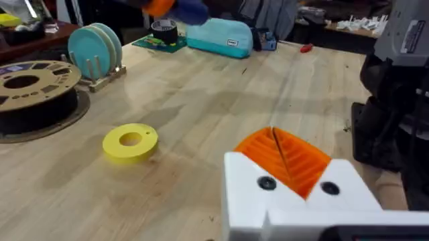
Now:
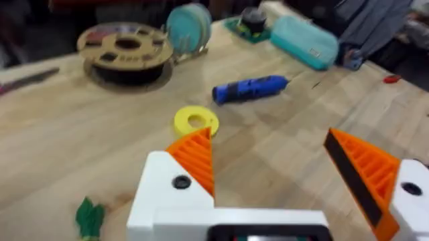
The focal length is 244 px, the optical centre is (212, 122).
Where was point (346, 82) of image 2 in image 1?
[270, 61]
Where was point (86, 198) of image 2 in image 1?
out of view
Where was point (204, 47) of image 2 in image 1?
[120, 67]
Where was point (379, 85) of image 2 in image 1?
[298, 55]
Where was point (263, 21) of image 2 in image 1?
[174, 28]
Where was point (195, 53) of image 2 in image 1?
[112, 75]
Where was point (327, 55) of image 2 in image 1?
[244, 41]
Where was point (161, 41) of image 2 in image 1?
[65, 69]
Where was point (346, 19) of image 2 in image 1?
[252, 18]
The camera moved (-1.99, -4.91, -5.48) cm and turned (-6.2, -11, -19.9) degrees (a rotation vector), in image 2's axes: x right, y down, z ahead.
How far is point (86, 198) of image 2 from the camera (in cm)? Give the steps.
In image 1: out of view, so can't triangulate
Estimated depth: about 32.8 cm
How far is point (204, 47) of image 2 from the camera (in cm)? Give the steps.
In image 1: (120, 67)
Lens distortion: small
Without the rotation = (120, 67) rotated by (6.2, 11, 19.9) degrees = (195, 22)
Disparity in y = 22 - 47 = -25 px
Pixels from centre = 22 - 122 = -100 px
Depth = (focal length * move down - pixels from centre * move ahead) / disparity = (244 * (-4.91) - (-100) * (-5.48)) / (-25) = (-1198.04 - 548) / (-25) = -1746.04 / (-25) = 69.8 cm
